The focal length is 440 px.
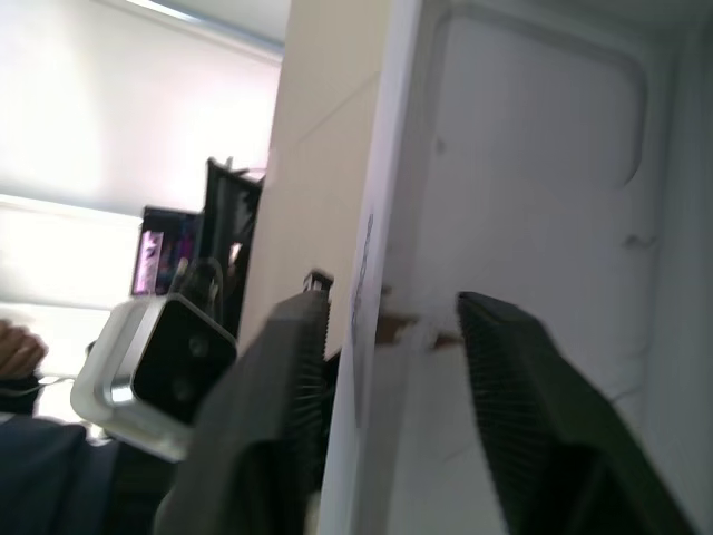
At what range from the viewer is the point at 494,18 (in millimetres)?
119

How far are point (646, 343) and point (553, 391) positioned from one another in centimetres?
7.8

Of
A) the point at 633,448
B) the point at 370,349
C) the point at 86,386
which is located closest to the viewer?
the point at 633,448

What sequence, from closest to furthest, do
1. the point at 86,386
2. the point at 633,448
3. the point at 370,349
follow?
1. the point at 633,448
2. the point at 370,349
3. the point at 86,386

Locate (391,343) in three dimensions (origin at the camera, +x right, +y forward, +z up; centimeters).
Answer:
(1.0, 10.2, -1.8)

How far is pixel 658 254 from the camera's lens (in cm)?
12.3

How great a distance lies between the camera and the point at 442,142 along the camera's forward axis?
0.114 meters

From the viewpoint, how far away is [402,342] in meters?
0.102

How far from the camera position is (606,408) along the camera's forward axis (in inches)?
2.53

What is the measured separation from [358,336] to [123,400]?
0.092m

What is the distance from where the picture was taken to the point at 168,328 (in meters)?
0.160

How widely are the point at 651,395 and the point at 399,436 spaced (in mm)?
72

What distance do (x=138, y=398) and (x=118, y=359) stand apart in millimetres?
16

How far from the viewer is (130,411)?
0.465 feet

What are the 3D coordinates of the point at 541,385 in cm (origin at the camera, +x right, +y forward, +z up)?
(2.8, 6.5, -1.8)

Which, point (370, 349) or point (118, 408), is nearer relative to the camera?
point (370, 349)

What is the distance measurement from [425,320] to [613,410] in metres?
0.046

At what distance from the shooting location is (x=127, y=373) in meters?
0.145

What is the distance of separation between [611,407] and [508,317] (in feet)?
0.072

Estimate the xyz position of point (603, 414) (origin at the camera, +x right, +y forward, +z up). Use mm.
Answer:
(37, 63, -21)

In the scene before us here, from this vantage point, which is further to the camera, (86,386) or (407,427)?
(86,386)

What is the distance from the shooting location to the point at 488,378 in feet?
0.259
